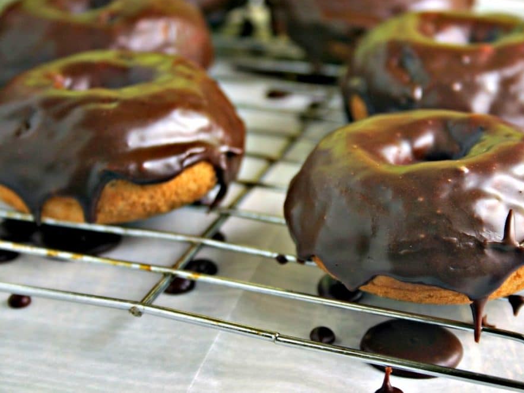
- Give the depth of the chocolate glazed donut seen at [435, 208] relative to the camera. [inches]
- approximately 10.3 in
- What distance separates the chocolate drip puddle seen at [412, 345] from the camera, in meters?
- approximately 0.271 m
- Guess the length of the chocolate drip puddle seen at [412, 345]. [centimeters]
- approximately 2.7 cm
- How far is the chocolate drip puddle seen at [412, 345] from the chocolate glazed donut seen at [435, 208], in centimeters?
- approximately 3.8 cm
